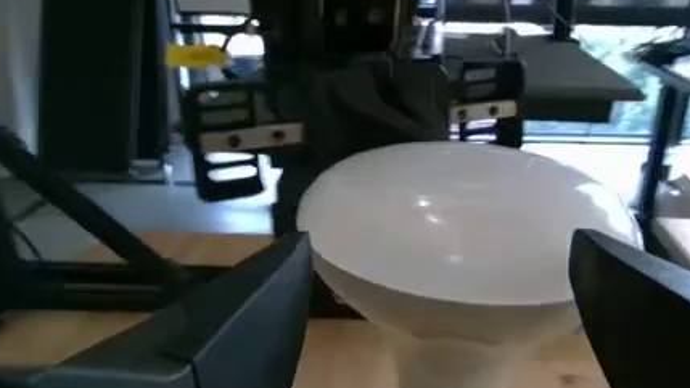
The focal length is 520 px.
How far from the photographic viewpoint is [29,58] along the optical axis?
302.9cm

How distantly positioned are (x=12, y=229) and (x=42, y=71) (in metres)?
2.573

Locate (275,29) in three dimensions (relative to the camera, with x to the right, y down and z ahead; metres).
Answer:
(-0.039, -0.096, 0.303)

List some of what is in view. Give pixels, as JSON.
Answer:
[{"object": "globe", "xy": [467, 234]}]

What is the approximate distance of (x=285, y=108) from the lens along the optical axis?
0.814 feet

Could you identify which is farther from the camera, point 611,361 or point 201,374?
point 611,361

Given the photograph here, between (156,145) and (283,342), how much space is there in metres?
3.046

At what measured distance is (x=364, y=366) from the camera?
0.534 m

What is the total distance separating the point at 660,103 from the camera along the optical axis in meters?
2.082

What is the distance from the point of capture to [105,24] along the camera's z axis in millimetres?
2653

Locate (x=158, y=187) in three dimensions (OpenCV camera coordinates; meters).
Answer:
(-0.941, -0.038, 2.764)

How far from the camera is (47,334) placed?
23.96 inches

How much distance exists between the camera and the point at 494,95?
281 millimetres

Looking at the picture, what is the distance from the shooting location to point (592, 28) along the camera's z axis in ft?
9.476

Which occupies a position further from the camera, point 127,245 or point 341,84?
point 127,245

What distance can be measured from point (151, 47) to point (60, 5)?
18.74 inches

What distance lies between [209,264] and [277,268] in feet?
2.085

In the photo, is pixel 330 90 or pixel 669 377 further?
pixel 330 90
